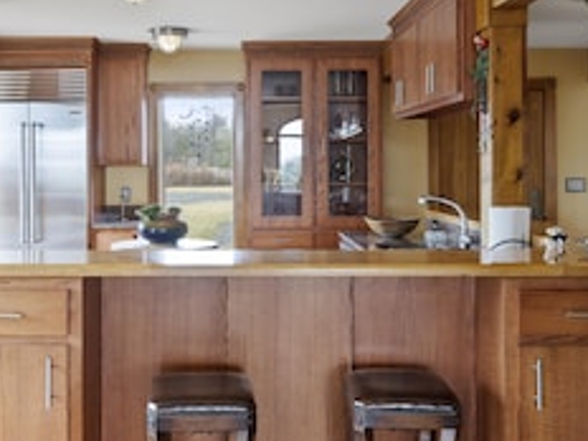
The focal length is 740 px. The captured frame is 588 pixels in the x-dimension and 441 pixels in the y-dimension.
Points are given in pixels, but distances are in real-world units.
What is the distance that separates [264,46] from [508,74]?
113 inches

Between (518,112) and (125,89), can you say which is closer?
(518,112)

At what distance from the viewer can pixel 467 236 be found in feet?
14.4

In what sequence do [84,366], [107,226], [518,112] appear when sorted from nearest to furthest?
[84,366] < [518,112] < [107,226]

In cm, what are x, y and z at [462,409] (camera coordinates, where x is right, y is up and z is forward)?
(53, -60, 250)

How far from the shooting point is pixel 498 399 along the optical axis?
2558 mm

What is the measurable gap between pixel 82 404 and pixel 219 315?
55 cm

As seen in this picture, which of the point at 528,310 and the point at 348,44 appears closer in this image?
the point at 528,310

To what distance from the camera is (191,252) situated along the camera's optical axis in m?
2.77

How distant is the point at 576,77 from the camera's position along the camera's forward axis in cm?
662

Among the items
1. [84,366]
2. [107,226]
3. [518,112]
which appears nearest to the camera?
[84,366]

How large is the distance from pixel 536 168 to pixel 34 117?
167 inches

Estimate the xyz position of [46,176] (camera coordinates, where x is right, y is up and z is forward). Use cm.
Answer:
(-192, 35, 555)

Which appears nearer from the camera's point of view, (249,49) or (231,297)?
(231,297)

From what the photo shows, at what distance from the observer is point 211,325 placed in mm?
2658

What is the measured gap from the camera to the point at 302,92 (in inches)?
235

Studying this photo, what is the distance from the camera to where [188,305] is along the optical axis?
8.68 ft

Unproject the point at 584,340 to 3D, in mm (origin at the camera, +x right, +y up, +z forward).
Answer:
(922, -378, 2514)

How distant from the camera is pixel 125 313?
8.61 ft

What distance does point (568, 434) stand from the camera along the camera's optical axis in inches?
99.6

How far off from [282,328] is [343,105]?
3649 mm

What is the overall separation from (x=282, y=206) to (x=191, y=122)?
111cm

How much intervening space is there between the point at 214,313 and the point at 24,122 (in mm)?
3545
